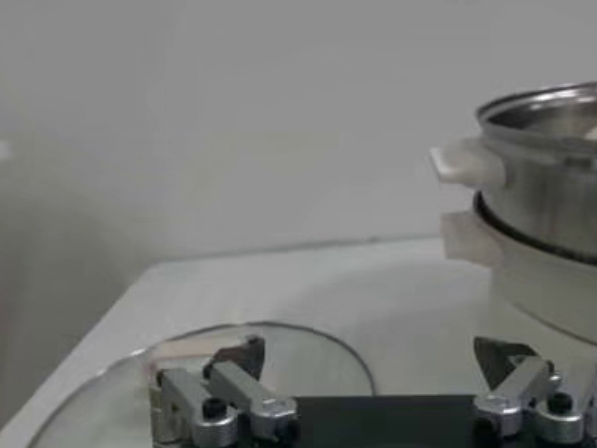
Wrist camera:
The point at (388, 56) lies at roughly 26.1in from the camera.
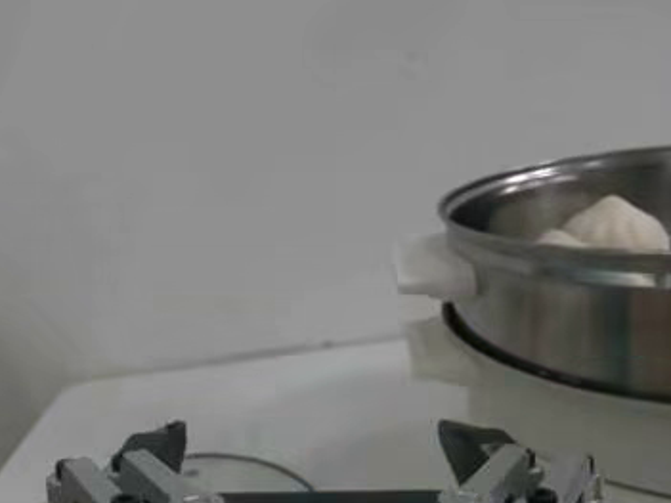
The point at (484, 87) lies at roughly 27.7in from the camera.
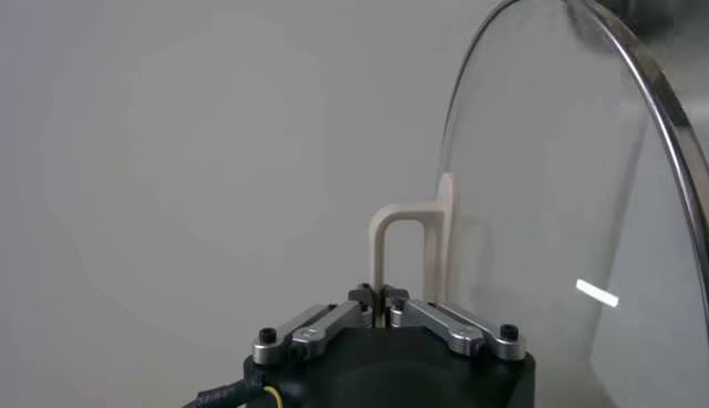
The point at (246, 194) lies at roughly 23.4in from the camera.
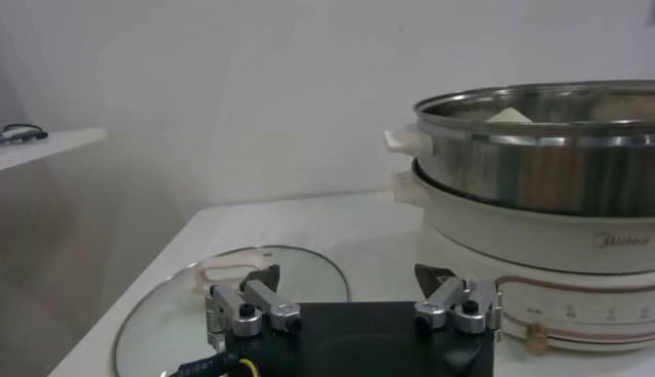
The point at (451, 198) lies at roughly 12.5in from the camera.
